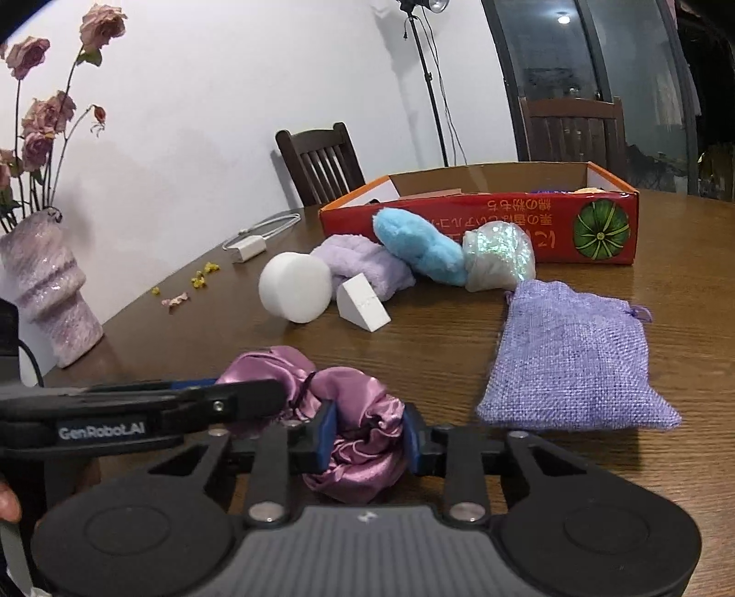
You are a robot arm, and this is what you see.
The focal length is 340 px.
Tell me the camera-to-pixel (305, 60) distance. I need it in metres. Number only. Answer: 0.928
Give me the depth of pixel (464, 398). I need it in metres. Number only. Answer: 0.179
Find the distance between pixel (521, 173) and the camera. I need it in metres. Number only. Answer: 0.429
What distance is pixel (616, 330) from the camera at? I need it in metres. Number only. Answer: 0.141
